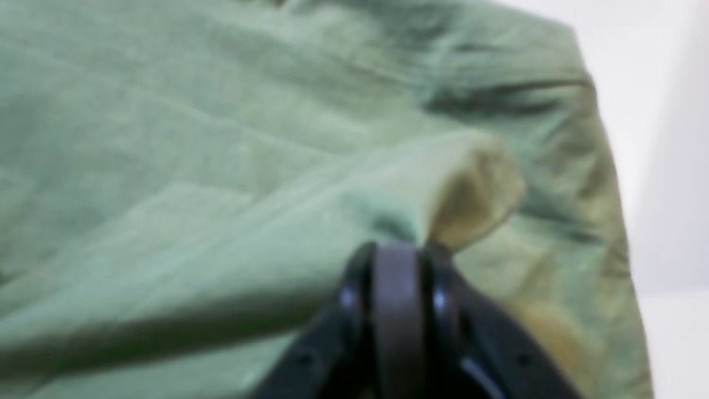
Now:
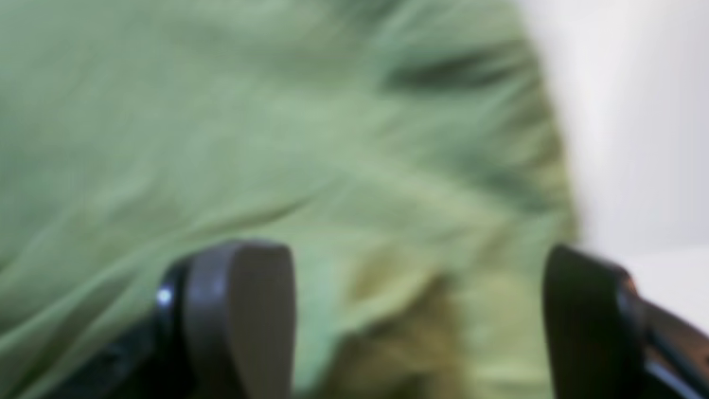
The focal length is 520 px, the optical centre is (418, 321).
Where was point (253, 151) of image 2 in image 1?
[295, 163]
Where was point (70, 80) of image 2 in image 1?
[110, 77]
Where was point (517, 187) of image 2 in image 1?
[563, 216]
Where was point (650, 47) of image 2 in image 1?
[700, 86]
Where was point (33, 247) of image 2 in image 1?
[61, 249]
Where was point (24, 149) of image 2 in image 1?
[57, 145]
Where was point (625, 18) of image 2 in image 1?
[675, 55]
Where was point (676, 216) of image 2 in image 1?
out of view
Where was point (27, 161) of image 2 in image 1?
[60, 158]
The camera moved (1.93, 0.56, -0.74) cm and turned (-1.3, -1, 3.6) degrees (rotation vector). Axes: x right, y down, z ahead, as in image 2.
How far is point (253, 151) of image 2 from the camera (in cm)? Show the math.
Same point in image 1: (295, 163)
Lens distortion: small
Corrected for the turn = (295, 163) rotated by (1.3, 1, -3.6) degrees = (294, 159)
Shift in x = 294 - 253 = 41 px
Pixels from centre = 294 - 418 = -124 px
Depth = (focal length * move right - pixels from centre * move ahead) / shift = (520 * 1.93 - (-124) * (-0.74)) / 41 = (1003.6 - 91.76) / 41 = 911.84 / 41 = 22.2 cm
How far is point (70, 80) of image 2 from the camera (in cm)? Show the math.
Same point in image 1: (110, 77)
Lens distortion: small
Corrected for the turn = (110, 77) rotated by (1.3, 1, -3.6) degrees = (104, 85)
Shift in x = 104 - 70 = 34 px
Pixels from centre = 104 - 418 = -314 px
Depth = (focal length * move right - pixels from centre * move ahead) / shift = (520 * 1.93 - (-314) * (-0.74)) / 34 = (1003.6 - 232.36) / 34 = 771.24 / 34 = 22.7 cm
